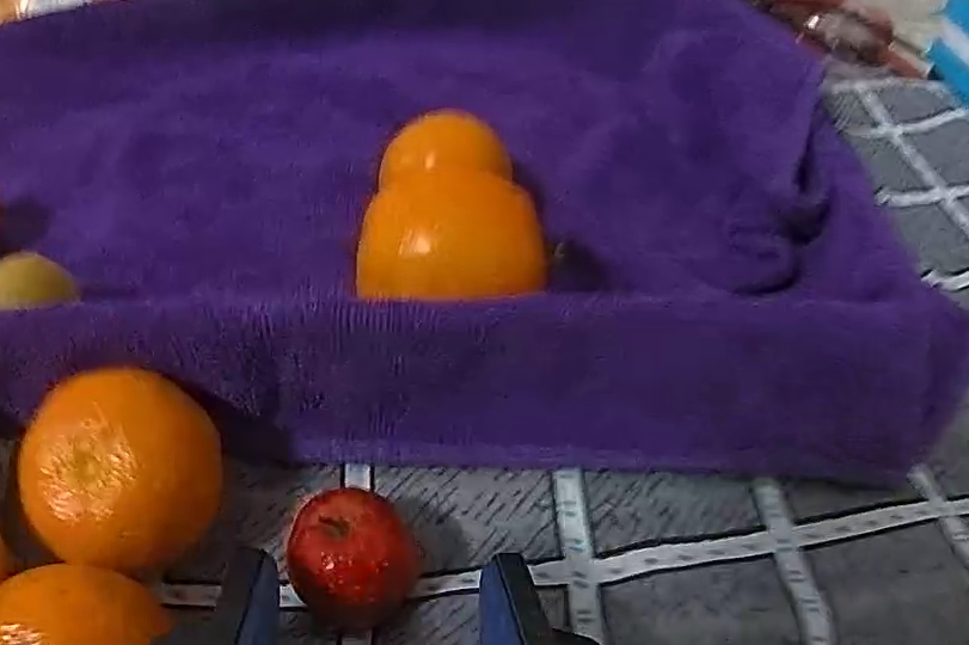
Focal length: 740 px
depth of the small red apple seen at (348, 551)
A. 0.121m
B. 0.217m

A

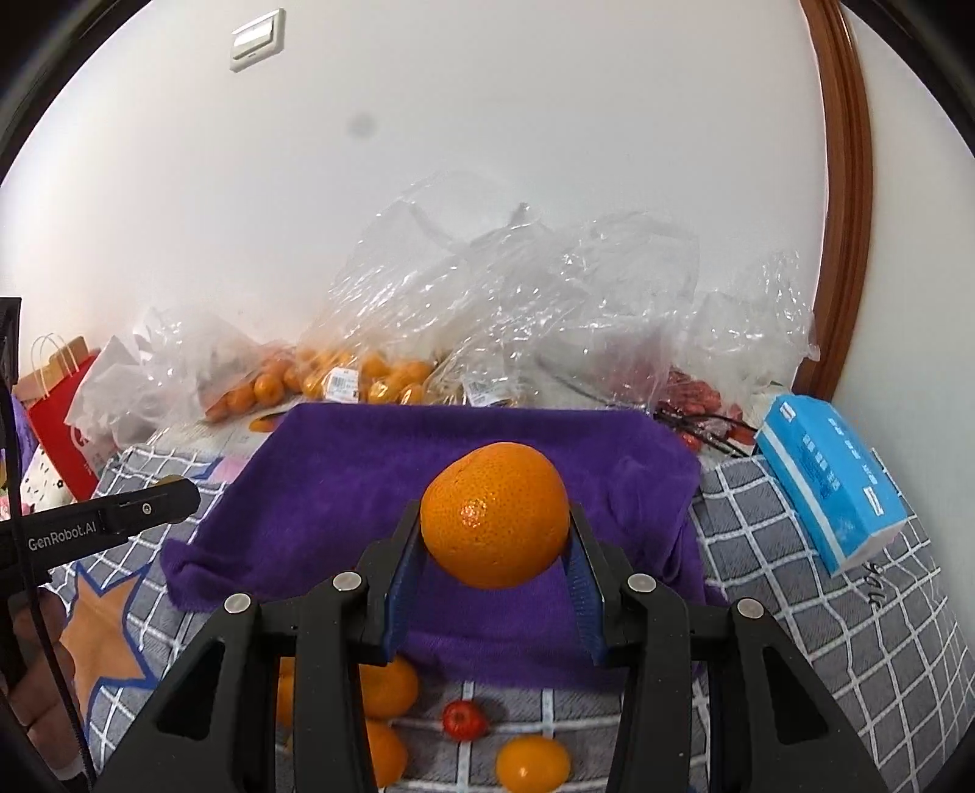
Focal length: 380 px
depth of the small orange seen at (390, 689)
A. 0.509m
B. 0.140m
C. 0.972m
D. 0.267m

B

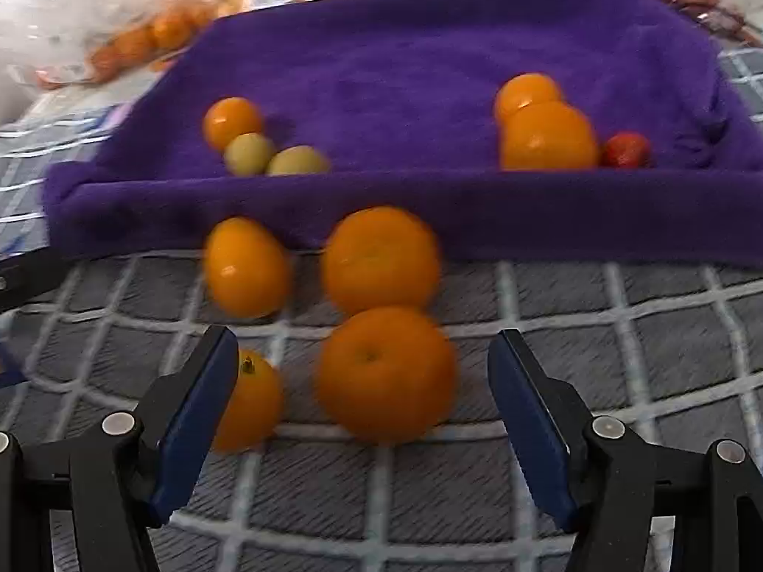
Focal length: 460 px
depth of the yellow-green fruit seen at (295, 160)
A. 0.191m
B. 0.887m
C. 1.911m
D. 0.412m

A

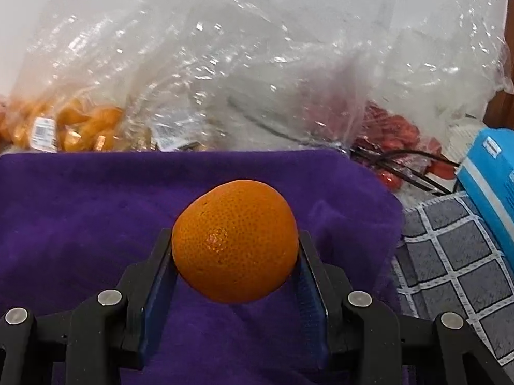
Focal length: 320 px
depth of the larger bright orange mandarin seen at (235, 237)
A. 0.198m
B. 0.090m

B

